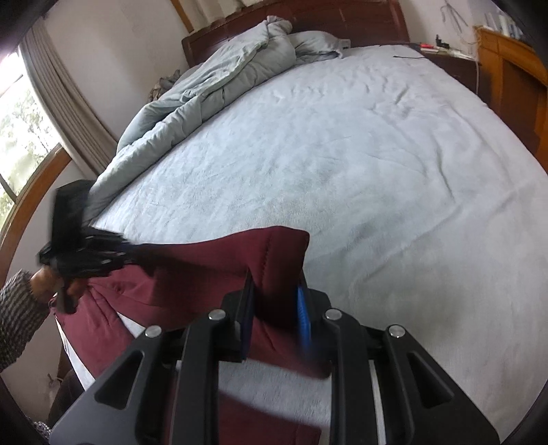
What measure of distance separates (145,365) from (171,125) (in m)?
0.94

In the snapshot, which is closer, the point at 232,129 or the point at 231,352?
the point at 231,352

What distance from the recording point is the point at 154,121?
88.0cm

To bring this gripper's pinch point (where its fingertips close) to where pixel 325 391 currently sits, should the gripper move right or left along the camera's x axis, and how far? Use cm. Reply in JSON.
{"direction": "right", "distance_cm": 4.7}

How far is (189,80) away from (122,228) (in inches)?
33.42

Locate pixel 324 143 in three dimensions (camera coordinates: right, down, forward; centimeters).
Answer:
(10.0, -16.2, 39.3)

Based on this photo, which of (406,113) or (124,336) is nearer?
(124,336)

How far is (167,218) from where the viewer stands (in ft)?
1.53

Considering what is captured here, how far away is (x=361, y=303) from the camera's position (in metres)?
0.19

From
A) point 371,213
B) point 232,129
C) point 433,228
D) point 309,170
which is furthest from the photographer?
point 232,129

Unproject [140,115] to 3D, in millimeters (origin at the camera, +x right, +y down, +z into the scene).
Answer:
(-712, -576, 838)

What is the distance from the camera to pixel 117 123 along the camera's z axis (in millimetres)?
1173

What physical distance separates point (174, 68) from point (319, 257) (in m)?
2.15

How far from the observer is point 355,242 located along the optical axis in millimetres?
238

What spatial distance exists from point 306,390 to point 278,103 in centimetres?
76.4

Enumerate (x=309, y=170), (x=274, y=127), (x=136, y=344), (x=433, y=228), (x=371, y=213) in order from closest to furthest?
(x=136, y=344), (x=433, y=228), (x=371, y=213), (x=309, y=170), (x=274, y=127)

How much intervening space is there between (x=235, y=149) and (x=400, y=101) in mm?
467

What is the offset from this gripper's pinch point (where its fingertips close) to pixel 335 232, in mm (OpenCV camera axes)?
(75, -26, 129)

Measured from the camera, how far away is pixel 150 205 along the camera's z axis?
1.813 ft

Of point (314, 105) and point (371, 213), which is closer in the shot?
point (371, 213)

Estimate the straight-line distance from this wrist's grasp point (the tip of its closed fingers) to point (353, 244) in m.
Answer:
0.14

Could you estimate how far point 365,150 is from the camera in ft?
1.10

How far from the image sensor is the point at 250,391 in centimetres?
16.9

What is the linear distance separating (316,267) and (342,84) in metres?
0.65

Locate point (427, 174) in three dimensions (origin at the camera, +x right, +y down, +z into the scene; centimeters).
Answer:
(23.1, -7.6, 25.0)

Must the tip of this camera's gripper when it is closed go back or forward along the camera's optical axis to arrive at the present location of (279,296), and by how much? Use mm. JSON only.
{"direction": "back", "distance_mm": 21}

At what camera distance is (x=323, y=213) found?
28.6 cm
